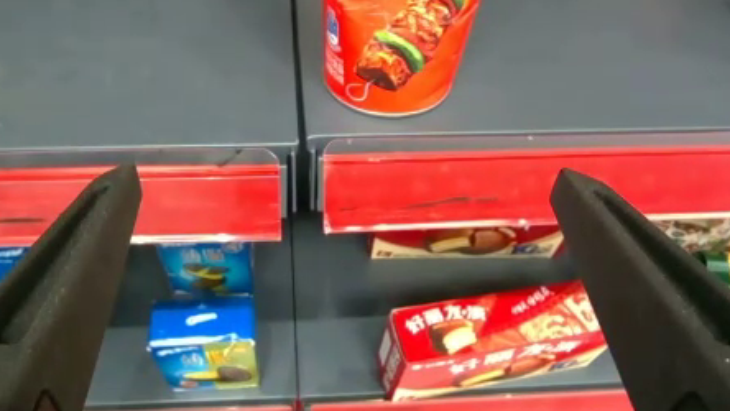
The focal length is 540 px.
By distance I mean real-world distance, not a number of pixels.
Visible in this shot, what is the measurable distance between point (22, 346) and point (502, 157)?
0.688ft

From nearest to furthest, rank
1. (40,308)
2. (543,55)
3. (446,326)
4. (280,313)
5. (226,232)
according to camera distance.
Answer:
1. (40,308)
2. (226,232)
3. (543,55)
4. (446,326)
5. (280,313)

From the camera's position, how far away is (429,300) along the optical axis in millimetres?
570

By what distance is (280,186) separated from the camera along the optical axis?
0.784ft

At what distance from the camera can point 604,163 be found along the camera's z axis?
255 mm

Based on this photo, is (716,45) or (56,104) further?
(716,45)

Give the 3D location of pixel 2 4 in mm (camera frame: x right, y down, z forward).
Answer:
(-205, -114, 282)

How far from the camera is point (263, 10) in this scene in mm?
291

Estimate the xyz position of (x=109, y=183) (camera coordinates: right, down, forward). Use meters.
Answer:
(-0.052, -0.004, 0.104)

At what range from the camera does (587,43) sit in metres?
0.290

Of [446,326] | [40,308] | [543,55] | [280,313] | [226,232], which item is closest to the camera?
[40,308]

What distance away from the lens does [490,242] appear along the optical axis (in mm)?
583

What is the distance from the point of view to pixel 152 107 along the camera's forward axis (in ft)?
0.806

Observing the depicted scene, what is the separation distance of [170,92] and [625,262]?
0.217 metres

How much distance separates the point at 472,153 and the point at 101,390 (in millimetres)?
426

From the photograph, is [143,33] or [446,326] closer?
[143,33]

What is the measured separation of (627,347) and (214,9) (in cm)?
26.6

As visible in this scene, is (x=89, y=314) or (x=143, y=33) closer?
(x=89, y=314)

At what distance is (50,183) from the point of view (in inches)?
8.92

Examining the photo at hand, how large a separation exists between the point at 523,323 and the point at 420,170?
28.2 cm

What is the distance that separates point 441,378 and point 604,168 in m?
0.285

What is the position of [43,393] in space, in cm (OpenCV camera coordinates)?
(-4.6, 2.7, 7.2)

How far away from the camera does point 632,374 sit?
9.9 cm
